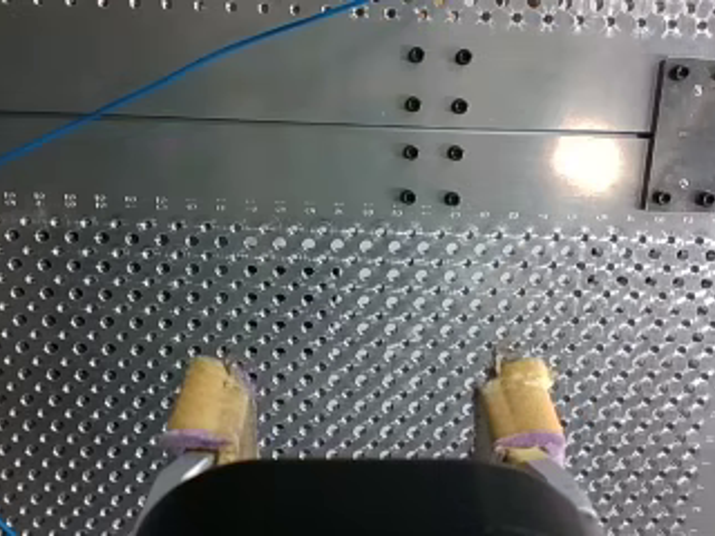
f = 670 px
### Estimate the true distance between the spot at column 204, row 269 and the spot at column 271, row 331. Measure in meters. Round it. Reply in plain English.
The spot at column 204, row 269 and the spot at column 271, row 331 sit about 0.06 m from each other.

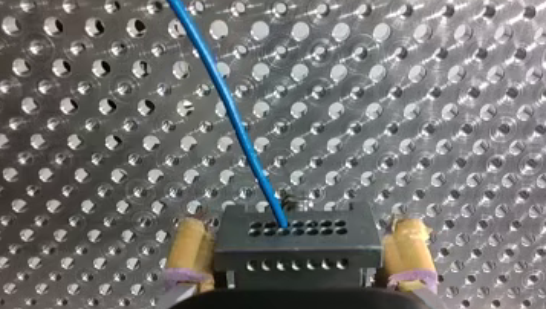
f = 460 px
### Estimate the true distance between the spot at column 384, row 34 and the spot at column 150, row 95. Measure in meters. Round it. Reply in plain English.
The spot at column 384, row 34 and the spot at column 150, row 95 sit about 0.12 m from each other.

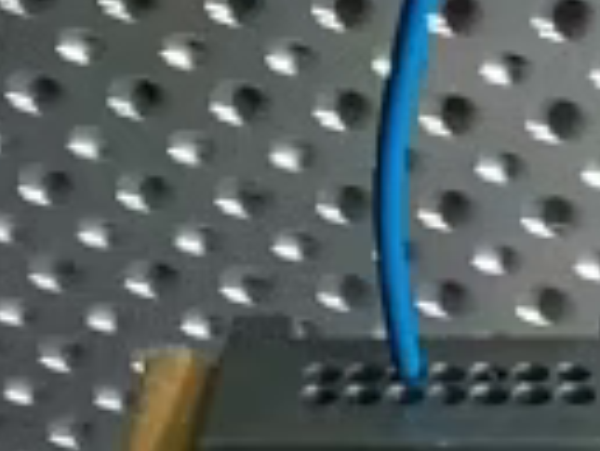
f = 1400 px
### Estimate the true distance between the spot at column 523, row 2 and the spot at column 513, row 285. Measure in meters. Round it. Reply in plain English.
The spot at column 523, row 2 and the spot at column 513, row 285 sit about 0.06 m from each other.

